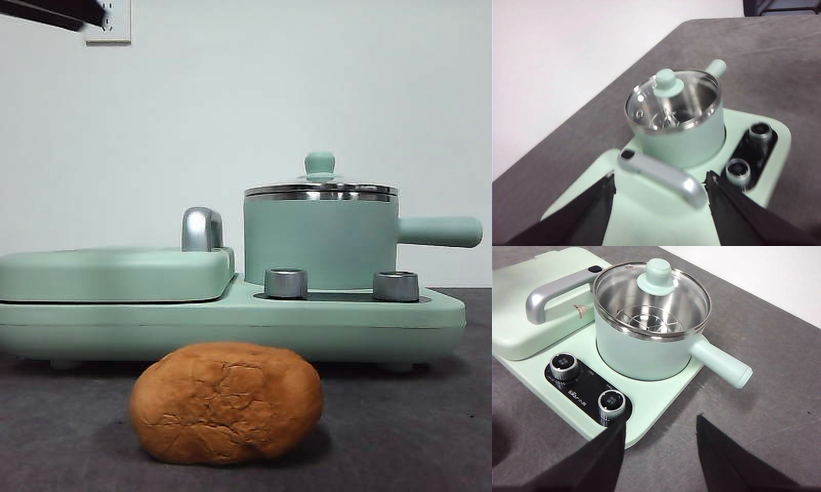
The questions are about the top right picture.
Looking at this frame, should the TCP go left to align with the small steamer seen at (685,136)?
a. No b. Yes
a

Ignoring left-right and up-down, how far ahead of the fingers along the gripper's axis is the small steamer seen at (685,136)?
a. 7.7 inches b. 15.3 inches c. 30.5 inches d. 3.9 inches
a

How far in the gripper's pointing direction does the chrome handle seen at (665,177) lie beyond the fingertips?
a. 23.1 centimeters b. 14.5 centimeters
b

